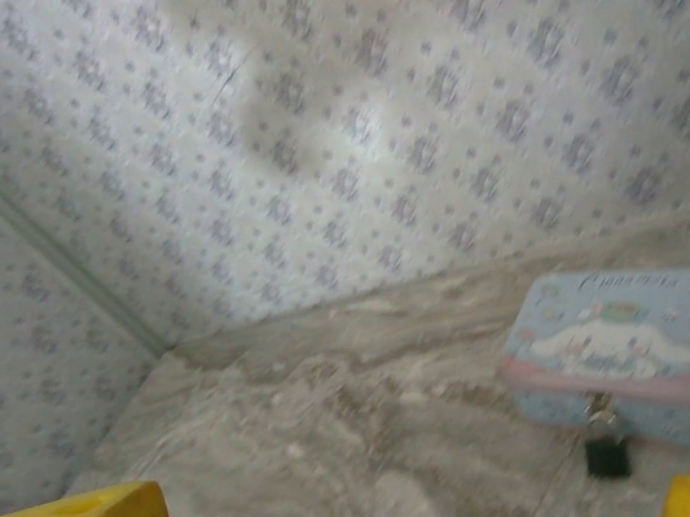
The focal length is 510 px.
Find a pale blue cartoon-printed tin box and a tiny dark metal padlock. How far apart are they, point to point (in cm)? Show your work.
Pale blue cartoon-printed tin box: pixel (644, 337), depth ≈ 38.7 cm
Tiny dark metal padlock: pixel (606, 447), depth ≈ 39.1 cm
Gap across the image ≈ 9.0 cm
Depth gap = 39.1 − 38.7 = 0.4 cm
Total distance = √(gap across the image² + depth gap²) = √(9.0² + 0.4²) = 9.0 cm
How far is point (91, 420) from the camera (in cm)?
86.4
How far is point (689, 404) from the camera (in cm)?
34.5
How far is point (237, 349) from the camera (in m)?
0.835
